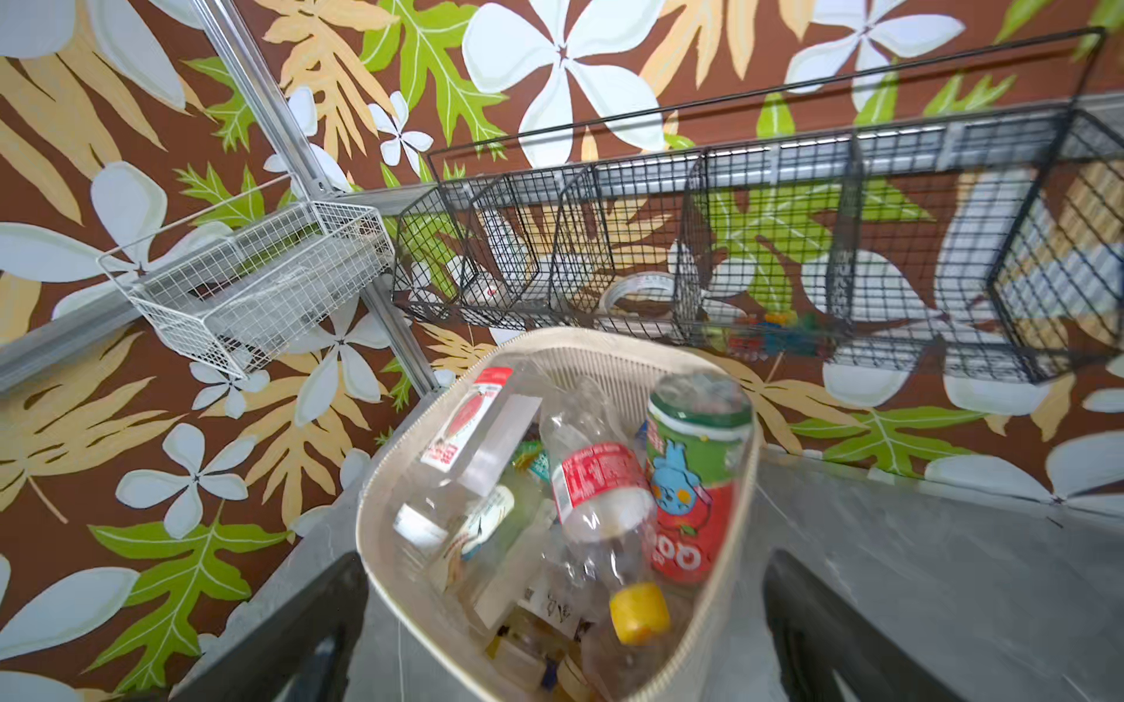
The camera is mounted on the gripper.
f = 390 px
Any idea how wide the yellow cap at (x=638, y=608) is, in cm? 3 centimetres.
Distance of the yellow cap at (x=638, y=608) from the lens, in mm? 222 millimetres.
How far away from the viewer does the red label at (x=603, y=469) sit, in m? 0.24 metres.
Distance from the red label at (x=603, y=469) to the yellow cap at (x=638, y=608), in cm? 7 centimetres.
